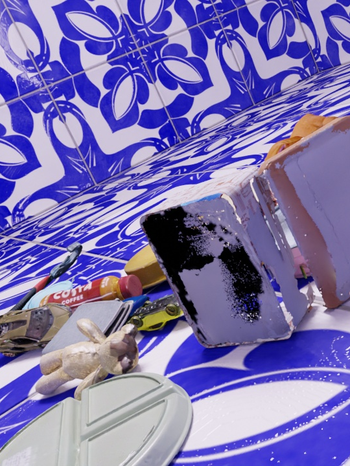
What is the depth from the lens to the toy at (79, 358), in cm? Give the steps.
Edges: (40, 360), (138, 360)
Real size across the view ~ 11.9 cm
Size in the image = 138 - 40 = 98 px
Focal length ~ 590 px
Distance from the camera = focal length * real size / size in the image = 590 * 11.9 / 98 = 71.6 cm
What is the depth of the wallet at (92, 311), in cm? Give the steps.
Edges: (42, 353), (131, 303)
Real size across the view ~ 14.3 cm
Size in the image = sqrt((131 - 42)**2 + (353 - 303)**2) = 102 px
Distance from the camera = focal length * real size / size in the image = 590 * 14.3 / 102 = 82.7 cm
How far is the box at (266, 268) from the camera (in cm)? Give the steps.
Edges: (205, 196), (275, 279)
Real size across the view ~ 15.0 cm
Size in the image = sqrt((275 - 205)**2 + (279 - 196)**2) = 109 px
Distance from the camera = focal length * real size / size in the image = 590 * 15.0 / 109 = 81.2 cm
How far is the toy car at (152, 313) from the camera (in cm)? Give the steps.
Edges: (129, 323), (174, 295)
Real size across the view ~ 7.1 cm
Size in the image = sqrt((174 - 129)**2 + (323 - 295)**2) = 53 px
Distance from the camera = focal length * real size / size in the image = 590 * 7.1 / 53 = 79.0 cm
